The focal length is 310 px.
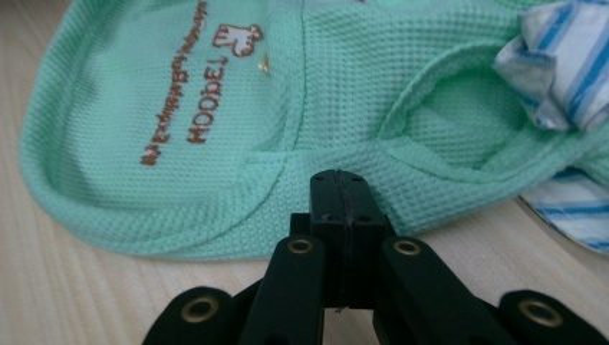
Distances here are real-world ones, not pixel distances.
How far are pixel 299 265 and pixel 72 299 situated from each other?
0.105m

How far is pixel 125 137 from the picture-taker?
13.1 cm

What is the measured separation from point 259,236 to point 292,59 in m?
0.069

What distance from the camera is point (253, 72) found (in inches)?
5.69

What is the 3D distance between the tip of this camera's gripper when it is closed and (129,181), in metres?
0.082

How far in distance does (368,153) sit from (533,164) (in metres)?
0.046

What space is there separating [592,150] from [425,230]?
0.225ft

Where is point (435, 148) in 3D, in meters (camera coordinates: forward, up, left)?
(0.098, 0.007, -0.041)

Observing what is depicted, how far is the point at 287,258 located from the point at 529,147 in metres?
0.078

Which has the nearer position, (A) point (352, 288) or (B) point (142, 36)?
(A) point (352, 288)

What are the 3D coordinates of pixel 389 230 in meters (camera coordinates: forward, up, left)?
(0.077, -0.014, -0.021)

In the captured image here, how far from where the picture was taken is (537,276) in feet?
0.327

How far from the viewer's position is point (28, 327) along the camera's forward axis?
114 millimetres

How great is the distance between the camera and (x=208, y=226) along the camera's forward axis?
0.095 meters

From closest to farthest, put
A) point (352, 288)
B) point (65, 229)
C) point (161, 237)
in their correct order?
point (352, 288)
point (161, 237)
point (65, 229)

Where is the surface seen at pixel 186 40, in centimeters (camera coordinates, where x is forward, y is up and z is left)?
(15.9, 6.7, 6.0)

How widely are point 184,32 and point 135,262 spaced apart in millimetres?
116

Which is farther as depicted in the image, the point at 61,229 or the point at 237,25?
the point at 237,25

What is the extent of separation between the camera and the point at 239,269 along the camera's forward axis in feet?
0.305

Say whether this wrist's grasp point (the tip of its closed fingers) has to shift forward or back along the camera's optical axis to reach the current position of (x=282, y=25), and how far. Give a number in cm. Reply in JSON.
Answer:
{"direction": "forward", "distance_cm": 1.9}

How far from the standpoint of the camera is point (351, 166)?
3.90 inches

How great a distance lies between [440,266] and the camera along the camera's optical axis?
6.1 cm

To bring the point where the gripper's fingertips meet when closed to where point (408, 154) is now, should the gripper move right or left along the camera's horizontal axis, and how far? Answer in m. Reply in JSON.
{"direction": "right", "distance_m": 0.024}

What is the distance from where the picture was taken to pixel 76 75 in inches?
6.15

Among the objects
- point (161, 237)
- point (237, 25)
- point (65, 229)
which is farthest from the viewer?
point (237, 25)

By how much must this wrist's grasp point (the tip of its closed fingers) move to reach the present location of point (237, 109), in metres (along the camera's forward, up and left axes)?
(0.025, 0.034, 0.038)
